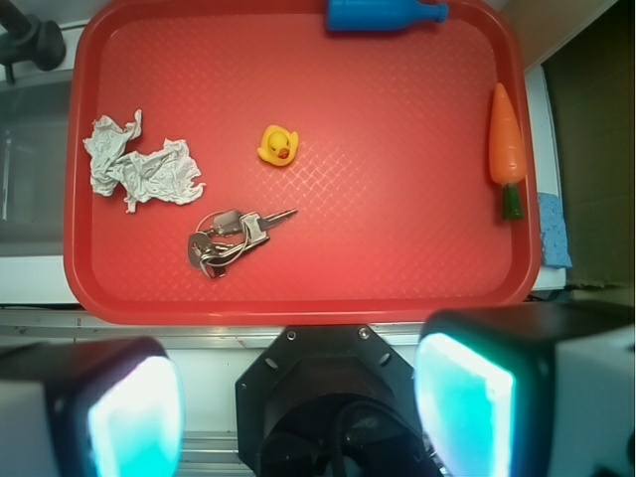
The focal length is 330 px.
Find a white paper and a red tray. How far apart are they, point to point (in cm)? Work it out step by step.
White paper: pixel (139, 165), depth ~ 26.0 cm
Red tray: pixel (397, 278), depth ~ 28.5 cm
Gap across the image ~ 23.4 cm
Depth gap = 28.5 - 26.0 = 2.5 cm
Distance = sqrt(gap across the image**2 + depth gap**2) = sqrt(23.4**2 + 2.5**2) = 23.5 cm
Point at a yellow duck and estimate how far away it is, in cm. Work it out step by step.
Position in the image: (278, 145)
Edge pixels: (272, 165), (284, 128)
Apparent size = sqrt((284 - 272)**2 + (165 - 128)**2) = 39 px
Real size ~ 3.2 cm
Distance from the camera = focal length * real size / apparent size = 330 * 3.2 / 39 = 27.1 cm
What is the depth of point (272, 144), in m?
0.268
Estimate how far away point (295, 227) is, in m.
0.284
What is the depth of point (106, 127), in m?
0.267
